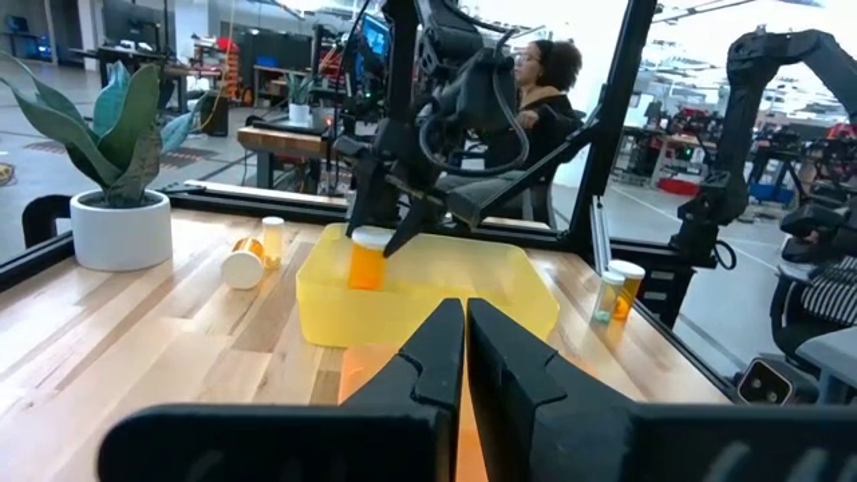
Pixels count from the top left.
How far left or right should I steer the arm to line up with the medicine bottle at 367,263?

86 mm to the left

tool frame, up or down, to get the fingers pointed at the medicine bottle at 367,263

down

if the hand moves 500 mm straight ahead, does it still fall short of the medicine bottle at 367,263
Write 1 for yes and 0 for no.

0

